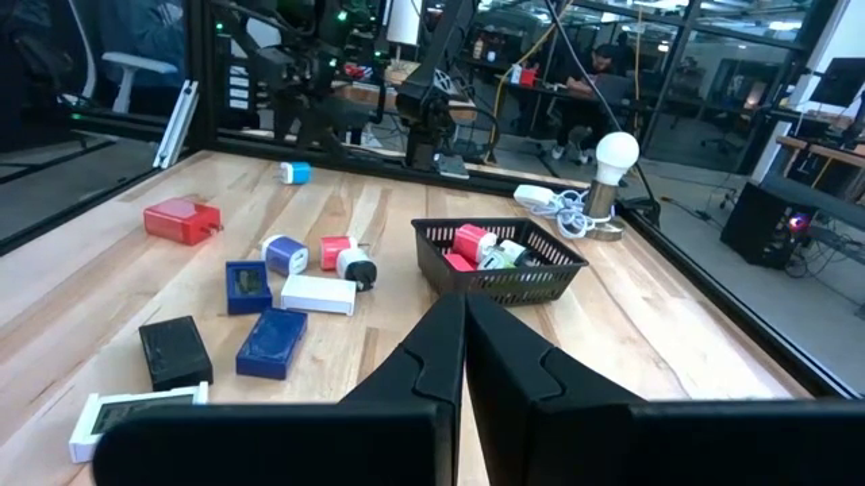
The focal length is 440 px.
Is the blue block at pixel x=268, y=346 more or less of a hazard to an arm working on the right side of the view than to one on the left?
less
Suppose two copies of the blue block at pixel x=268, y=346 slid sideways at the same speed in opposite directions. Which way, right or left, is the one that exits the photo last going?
right
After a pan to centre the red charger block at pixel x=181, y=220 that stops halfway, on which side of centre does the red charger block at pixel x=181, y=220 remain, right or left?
left
